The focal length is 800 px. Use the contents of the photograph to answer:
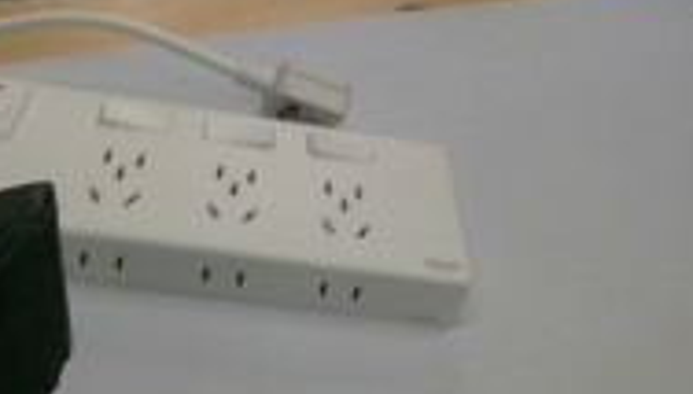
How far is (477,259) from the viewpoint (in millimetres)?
352

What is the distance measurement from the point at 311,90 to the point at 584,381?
0.17 metres

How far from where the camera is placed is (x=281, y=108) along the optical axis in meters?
0.38

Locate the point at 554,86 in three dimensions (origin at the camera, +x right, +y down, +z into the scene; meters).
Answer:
(0.125, -0.067, 0.483)

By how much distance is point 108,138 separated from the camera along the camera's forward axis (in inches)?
12.50

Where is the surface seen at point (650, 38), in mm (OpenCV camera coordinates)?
(215, -113, 570)

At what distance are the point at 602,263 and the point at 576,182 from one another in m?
0.06

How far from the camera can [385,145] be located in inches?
14.03

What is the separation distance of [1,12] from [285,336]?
28.1 cm

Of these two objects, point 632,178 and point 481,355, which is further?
point 632,178

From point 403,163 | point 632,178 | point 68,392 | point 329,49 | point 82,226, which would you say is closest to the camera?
point 68,392

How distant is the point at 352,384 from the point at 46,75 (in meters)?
0.21

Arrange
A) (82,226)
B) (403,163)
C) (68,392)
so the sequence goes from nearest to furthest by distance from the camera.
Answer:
(68,392), (82,226), (403,163)

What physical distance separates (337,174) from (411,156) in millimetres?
39

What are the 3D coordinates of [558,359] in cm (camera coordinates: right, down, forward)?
(8.3, 6.3, 31.8)

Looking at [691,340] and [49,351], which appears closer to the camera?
[49,351]

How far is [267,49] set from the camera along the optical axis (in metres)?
0.44

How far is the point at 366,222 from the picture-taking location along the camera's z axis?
0.32m

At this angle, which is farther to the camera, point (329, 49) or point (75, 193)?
point (329, 49)

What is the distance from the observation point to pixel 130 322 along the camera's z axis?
28.4 centimetres

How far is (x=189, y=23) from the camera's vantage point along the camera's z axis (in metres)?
0.49

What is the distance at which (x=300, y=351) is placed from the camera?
0.29 m

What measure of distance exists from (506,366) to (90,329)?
6.07 inches
